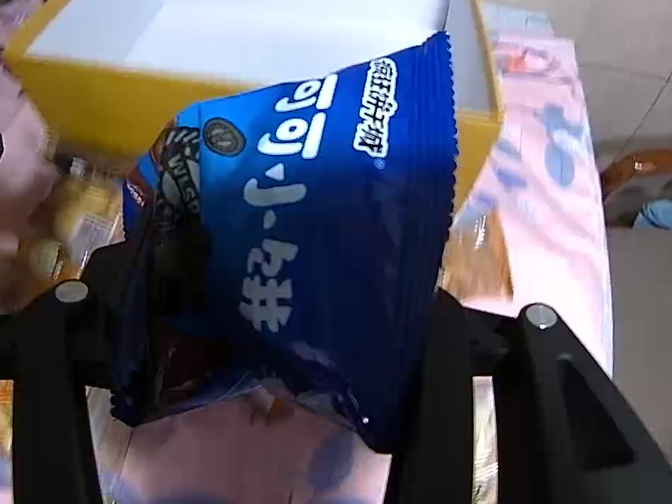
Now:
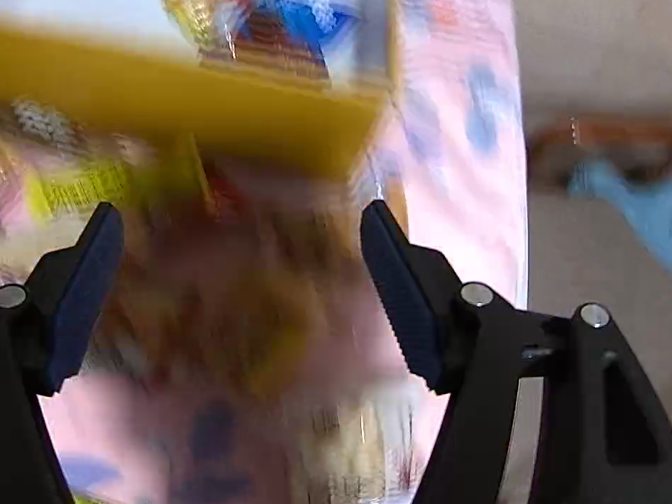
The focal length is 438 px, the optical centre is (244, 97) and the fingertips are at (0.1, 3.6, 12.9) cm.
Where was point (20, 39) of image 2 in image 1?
[126, 79]
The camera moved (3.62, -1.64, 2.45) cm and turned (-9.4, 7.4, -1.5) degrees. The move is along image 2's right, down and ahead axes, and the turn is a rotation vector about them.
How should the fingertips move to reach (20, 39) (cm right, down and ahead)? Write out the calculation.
Same point in image 1: (126, 79)
Lens distortion: too large to triangulate
Depth by eye ≈ 20.9 cm
Right of the camera ≈ -11.9 cm
Down from the camera ≈ -3.1 cm
Offset = (right, down, depth) - fingertips = (-11.9, -3.1, 20.9) - (0.1, 3.6, 12.9) = (-12.0, -6.7, 8.0) cm
Between the fingers? no
